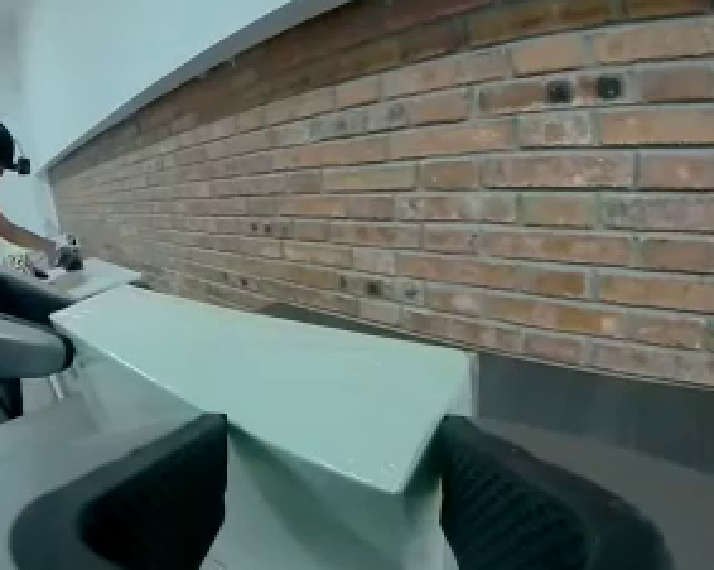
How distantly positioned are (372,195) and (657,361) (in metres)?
0.592

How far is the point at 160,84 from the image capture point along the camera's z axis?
0.953m

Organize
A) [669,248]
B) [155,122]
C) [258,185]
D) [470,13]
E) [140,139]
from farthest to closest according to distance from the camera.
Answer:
1. [140,139]
2. [155,122]
3. [258,185]
4. [470,13]
5. [669,248]

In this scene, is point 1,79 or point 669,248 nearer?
point 669,248

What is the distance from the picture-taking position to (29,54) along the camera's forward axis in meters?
2.064

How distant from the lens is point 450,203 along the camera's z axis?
0.664 metres

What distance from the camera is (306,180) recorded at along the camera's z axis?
0.865m

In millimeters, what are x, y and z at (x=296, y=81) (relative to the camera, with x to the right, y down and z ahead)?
(-136, -462, 783)

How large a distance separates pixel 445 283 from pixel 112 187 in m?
1.891

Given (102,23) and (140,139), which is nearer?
(102,23)

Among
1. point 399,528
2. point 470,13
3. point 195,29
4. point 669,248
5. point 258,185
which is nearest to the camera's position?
point 399,528

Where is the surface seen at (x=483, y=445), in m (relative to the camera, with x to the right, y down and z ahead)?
(0.027, 0.035, 0.080)

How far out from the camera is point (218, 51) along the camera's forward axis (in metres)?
0.763

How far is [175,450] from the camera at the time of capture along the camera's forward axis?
0.074 m

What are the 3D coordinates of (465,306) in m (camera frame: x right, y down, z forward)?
(0.205, 0.043, 0.715)

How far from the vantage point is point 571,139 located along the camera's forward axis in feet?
1.651

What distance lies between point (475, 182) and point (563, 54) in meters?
0.248

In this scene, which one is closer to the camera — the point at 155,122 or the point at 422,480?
the point at 422,480

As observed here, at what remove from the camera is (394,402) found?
104mm

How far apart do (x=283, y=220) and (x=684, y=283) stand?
33.40 inches

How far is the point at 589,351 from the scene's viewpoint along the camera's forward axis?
59.3 cm

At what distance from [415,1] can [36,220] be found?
408.2 cm
